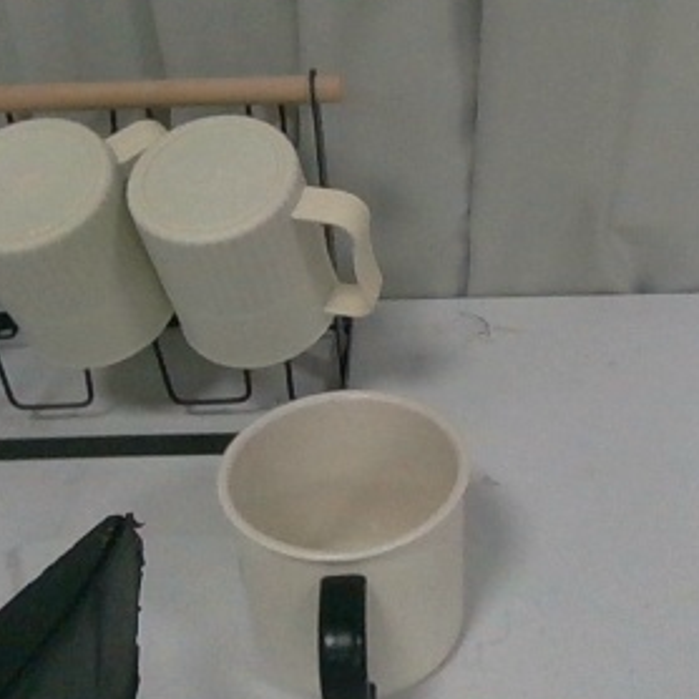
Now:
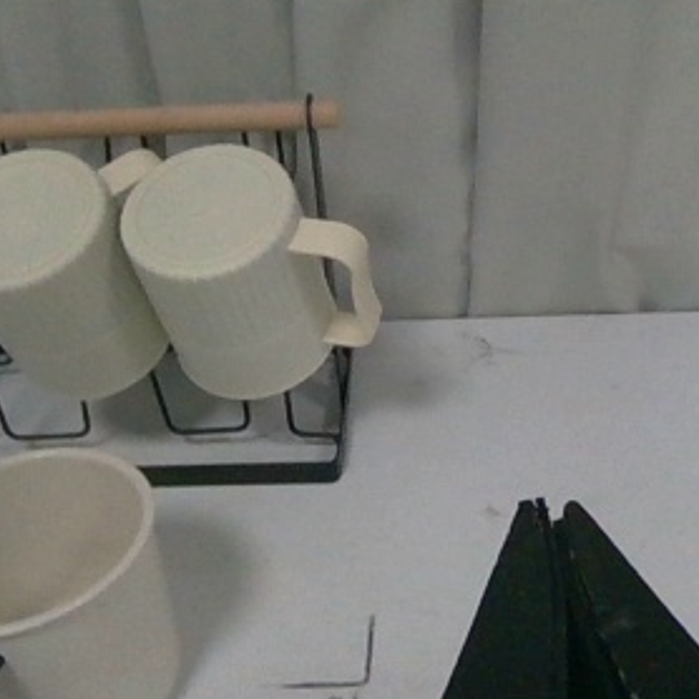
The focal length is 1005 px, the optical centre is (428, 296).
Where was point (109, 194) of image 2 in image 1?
[116, 162]
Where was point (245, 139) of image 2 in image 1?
[249, 111]
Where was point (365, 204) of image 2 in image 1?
[366, 181]
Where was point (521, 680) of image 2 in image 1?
on the gripper
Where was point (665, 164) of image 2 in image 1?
[661, 145]
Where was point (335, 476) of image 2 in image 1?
hidden
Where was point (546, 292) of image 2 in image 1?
[544, 273]
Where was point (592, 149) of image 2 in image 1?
[590, 129]
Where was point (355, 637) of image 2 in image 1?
hidden
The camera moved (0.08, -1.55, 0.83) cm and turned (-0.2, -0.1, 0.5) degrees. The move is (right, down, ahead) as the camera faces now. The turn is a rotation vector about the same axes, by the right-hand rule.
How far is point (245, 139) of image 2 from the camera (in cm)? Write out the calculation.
Same point in image 1: (249, 111)
Lens distortion: small
Without the rotation = (249, 111) rotated by (0.2, 0.1, -0.5) degrees = (249, 109)
Shift in y = 109 - 139 = -30 px
Pixels from centre = 109 - 296 = -187 px
Depth = (focal length * move down - pixels from centre * move ahead) / shift = (1005 * (-1.55) - (-187) * 0.83) / (-30) = (-1557.75 - (-155.21)) / (-30) = -1402.54 / (-30) = 46.8 cm
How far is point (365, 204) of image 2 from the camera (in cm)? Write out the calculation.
Same point in image 1: (366, 181)
Lens distortion: small
Without the rotation = (366, 181) rotated by (0.2, 0.1, -0.5) degrees = (367, 178)
Shift in y = 178 - 204 = -26 px
Pixels from centre = 178 - 296 = -118 px
Depth = (focal length * move down - pixels from centre * move ahead) / shift = (1005 * (-1.55) - (-118) * 0.83) / (-26) = (-1557.75 - (-97.94)) / (-26) = -1459.81 / (-26) = 56.1 cm
